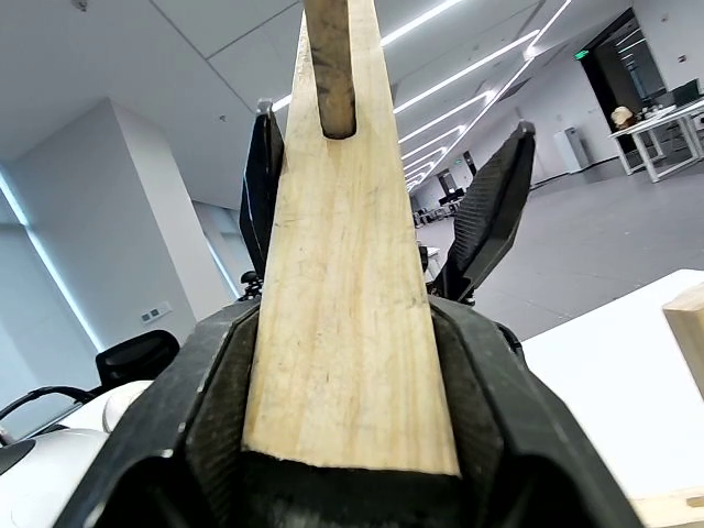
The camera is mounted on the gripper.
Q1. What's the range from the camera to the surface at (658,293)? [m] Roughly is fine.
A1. That's 0.60m.

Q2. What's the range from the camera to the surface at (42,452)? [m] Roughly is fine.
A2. That's 0.20m.

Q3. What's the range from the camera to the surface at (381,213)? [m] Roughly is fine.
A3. That's 0.09m.

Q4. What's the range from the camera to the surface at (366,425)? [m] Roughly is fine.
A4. That's 0.07m.

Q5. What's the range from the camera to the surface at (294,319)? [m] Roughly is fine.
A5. That's 0.08m.

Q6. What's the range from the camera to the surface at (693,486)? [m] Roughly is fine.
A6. That's 0.29m.

